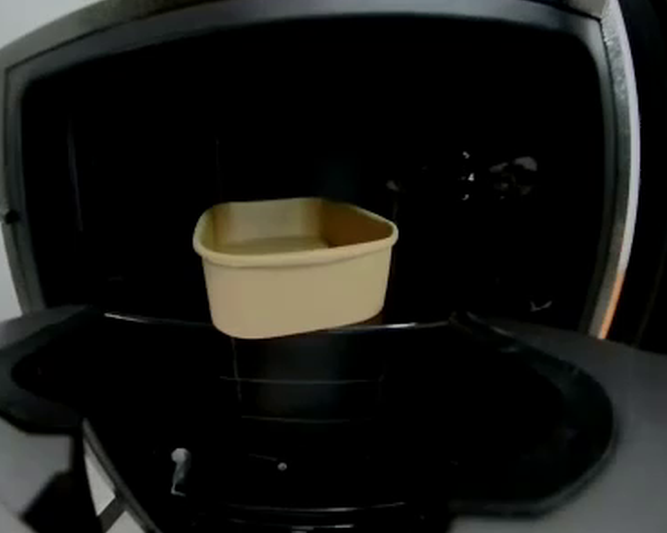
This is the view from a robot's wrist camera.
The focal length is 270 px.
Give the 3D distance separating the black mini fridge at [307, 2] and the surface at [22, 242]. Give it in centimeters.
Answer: 21.5
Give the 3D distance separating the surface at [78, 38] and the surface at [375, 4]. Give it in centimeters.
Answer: 15.1
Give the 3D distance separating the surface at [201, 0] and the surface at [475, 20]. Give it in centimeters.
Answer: 12.3
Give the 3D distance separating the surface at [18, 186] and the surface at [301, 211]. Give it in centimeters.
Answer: 24.1
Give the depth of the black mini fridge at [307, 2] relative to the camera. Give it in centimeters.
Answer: 7.6
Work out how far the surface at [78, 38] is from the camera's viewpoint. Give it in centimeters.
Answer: 6.6
